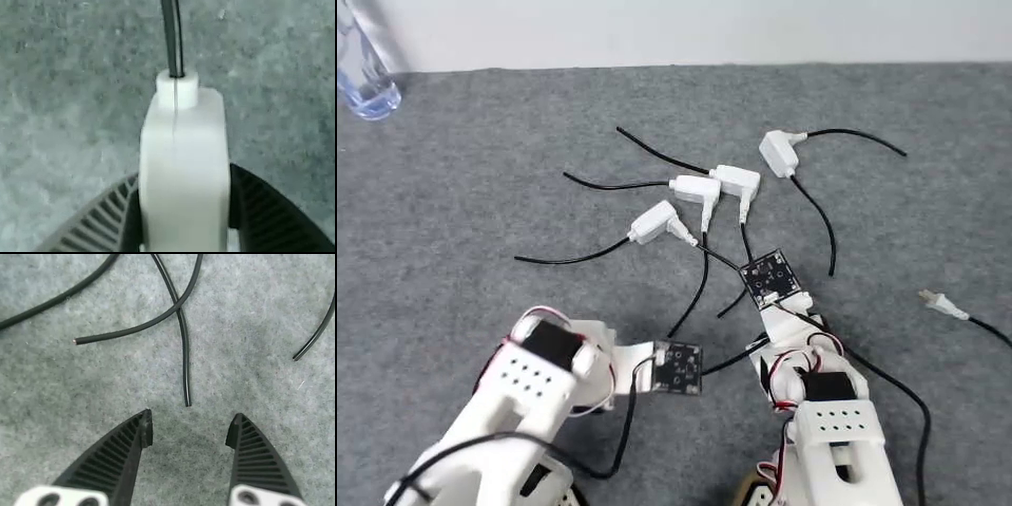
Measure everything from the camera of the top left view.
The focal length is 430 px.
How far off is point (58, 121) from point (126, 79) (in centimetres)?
3.3

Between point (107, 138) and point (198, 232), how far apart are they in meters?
0.070

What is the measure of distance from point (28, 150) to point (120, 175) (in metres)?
0.038

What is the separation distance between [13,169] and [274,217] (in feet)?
0.394

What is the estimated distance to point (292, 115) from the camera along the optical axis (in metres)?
0.151

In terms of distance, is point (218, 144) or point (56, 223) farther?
point (56, 223)

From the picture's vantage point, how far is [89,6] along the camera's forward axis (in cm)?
15.2

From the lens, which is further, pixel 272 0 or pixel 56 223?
pixel 56 223

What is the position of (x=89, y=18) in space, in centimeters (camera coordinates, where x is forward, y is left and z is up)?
(15.3, 2.8, 3.8)

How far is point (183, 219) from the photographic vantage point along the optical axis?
11.0 cm

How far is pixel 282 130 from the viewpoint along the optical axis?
154 mm

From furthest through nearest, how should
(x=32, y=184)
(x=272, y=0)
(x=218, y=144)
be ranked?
(x=32, y=184)
(x=272, y=0)
(x=218, y=144)

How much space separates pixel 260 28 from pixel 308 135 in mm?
43

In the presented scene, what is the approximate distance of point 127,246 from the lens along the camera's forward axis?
98mm

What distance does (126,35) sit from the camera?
153 millimetres

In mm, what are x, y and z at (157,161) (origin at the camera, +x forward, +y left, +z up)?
(106, 2, -9)

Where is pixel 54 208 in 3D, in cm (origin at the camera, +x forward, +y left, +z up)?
(18.6, 4.7, -3.4)

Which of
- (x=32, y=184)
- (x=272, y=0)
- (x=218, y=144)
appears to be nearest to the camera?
(x=218, y=144)

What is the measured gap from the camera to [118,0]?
0.149 meters

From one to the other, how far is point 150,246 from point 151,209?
11mm

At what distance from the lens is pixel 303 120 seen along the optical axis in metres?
0.151

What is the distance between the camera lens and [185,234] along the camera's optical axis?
0.111 m

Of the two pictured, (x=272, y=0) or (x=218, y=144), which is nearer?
(x=218, y=144)
